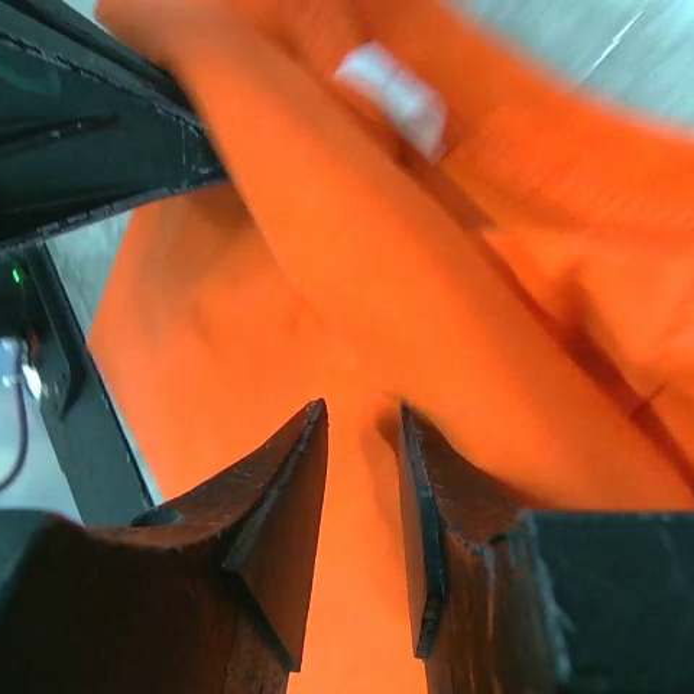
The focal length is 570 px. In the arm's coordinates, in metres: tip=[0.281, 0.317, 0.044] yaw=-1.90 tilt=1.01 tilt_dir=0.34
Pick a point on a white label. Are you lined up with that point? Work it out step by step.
White label: at (372, 71)
Spot straight below the gripper: (409, 402)
Offset right in the picture ≈ 0.003 m
Offset up in the picture ≈ 0.085 m
Picture right, in the arm's axes = (cos(yaw), sin(yaw)) = (cos(-1.90), sin(-1.90)) = (-0.323, -0.946)
Picture up, in the arm's axes = (-sin(yaw), cos(yaw)) = (0.946, -0.323)
Move = offset right · picture right + offset up · picture up = 0.003 · (-0.323, -0.946) + 0.085 · (0.946, -0.323) = (0.079, -0.030) m
Goal = tip + move = (0.281, 0.317) + (0.079, -0.030) = (0.360, 0.287) m
Distance to move = √(0.079² + (-0.030)²) = 0.085 m
Lined up (within 0.02 m)? 0.085 ≥ 0.02, so no
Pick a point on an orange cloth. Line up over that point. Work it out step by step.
Orange cloth: at (593, 292)
Spot straight below the gripper: (409, 402)
Offset right in the picture ≈ 0.058 m
Offset up in the picture ≈ 0.035 m
Picture right, in the arm's axes = (cos(yaw), sin(yaw)) = (cos(-1.90), sin(-1.90)) = (-0.323, -0.946)
Picture up, in the arm's axes = (-sin(yaw), cos(yaw)) = (0.946, -0.323)
Move = offset right · picture right + offset up · picture up = 0.058 · (-0.323, -0.946) + 0.035 · (0.946, -0.323) = (0.014, -0.066) m
Goal = tip + move = (0.281, 0.317) + (0.014, -0.066) = (0.295, 0.251) m
Distance to move = √(0.014² + (-0.066)²) = 0.067 m
Lined up before the move (within 0.02 m)? 0.067 ≥ 0.02, so no
